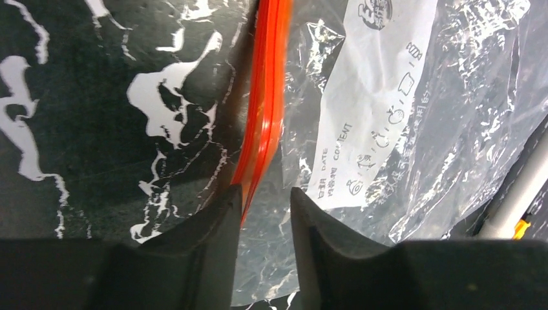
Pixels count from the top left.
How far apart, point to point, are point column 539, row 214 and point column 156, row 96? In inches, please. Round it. 27 inches
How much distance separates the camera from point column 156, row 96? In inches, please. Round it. 5 inches
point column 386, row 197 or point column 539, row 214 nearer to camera point column 386, row 197
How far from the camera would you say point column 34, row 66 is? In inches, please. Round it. 4 inches
